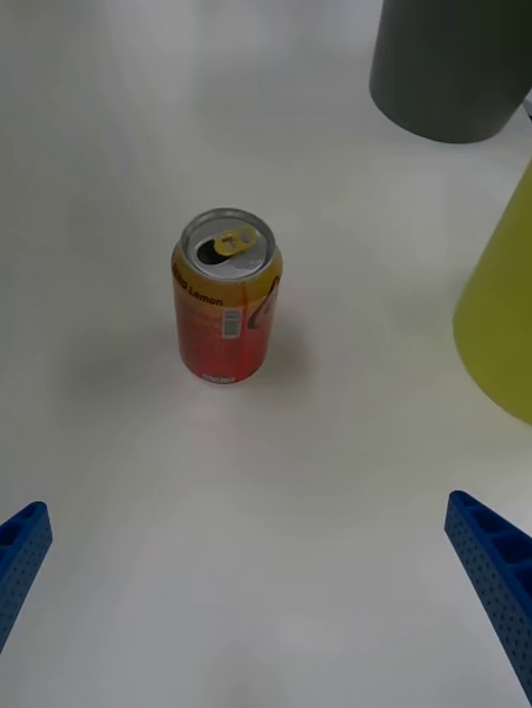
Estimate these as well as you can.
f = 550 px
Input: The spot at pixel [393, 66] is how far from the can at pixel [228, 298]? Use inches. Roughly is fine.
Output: Looks like 15 in.
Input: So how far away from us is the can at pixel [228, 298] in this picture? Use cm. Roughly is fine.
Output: The depth is 30 cm.
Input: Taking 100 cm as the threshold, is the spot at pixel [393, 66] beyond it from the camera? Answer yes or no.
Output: no
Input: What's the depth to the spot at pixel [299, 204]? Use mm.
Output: Roughly 497 mm.
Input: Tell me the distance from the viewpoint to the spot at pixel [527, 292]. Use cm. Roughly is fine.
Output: 34 cm, roughly.
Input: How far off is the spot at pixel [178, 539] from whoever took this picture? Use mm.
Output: Close to 337 mm.
